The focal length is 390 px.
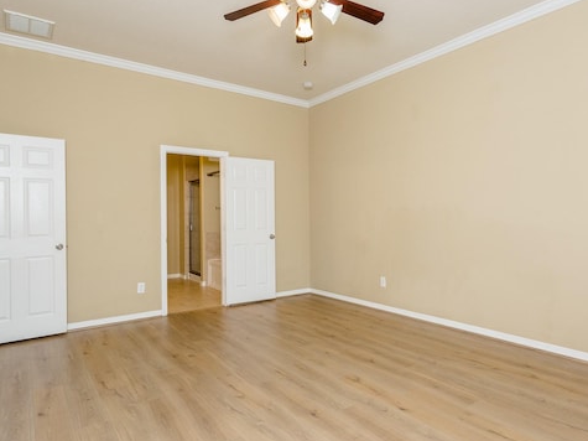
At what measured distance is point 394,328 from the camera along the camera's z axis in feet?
13.6

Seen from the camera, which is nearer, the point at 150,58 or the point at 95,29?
the point at 95,29

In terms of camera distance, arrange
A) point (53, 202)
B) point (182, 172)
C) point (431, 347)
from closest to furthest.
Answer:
1. point (431, 347)
2. point (53, 202)
3. point (182, 172)

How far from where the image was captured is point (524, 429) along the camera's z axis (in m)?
2.16

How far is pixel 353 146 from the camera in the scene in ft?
17.6

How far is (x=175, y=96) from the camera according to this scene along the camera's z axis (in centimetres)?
502

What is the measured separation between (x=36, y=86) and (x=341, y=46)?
10.6ft

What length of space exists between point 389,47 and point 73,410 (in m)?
4.27

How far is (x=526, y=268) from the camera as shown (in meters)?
3.43

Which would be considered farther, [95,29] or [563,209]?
[95,29]

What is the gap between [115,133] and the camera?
4634mm

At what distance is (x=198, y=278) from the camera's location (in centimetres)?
763

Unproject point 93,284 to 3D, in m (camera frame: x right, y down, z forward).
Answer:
(-2.24, 0.71, 4.49)

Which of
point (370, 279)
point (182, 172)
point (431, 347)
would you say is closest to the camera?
point (431, 347)

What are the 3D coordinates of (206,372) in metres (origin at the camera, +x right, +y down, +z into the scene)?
(-0.69, 1.21, 3.15)

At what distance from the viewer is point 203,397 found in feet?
8.91

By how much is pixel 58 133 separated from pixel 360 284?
4002mm

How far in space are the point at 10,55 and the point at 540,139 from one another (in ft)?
17.0

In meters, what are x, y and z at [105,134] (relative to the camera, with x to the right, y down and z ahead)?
(-2.15, -0.99, 4.58)

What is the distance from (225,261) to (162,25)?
116 inches

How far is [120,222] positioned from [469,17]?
4295 mm

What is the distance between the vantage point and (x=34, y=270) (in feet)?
13.4

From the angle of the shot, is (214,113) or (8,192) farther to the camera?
(214,113)
